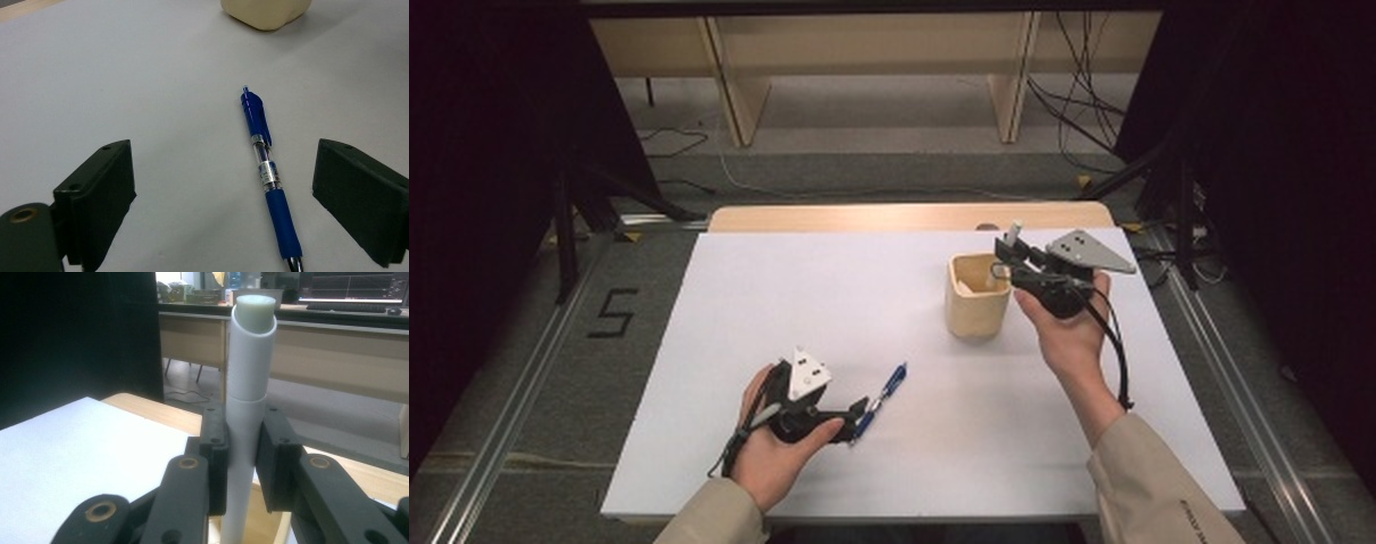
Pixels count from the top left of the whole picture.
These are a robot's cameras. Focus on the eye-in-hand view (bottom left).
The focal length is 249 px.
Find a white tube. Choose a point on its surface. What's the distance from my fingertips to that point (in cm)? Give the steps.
Where the fingertips would meet: pixel (236, 421), depth ≈ 11.2 cm
White tube: pixel (248, 401), depth ≈ 7.9 cm
Ahead = object depth − fingertip depth = 7.9 − 11.2 = -3.3 cm
Right of the fingertips ≈ 0.1 cm
Down from the fingertips ≈ -0.8 cm
Distance = √(ahead² + right² + down²) = √((-3.3)² + 0.1² + (-0.8)²) = 3.4 cm
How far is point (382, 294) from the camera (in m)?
1.613
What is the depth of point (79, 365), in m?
1.086
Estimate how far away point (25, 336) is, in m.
0.871
